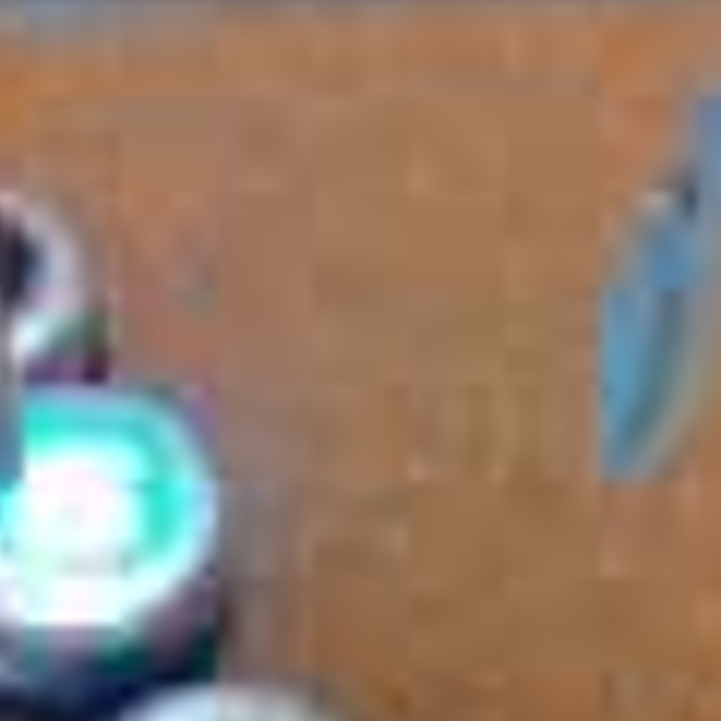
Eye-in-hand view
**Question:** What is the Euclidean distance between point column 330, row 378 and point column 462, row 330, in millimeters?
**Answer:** Roughly 42 millimeters.

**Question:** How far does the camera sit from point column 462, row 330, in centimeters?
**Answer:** The depth is 36 centimeters.

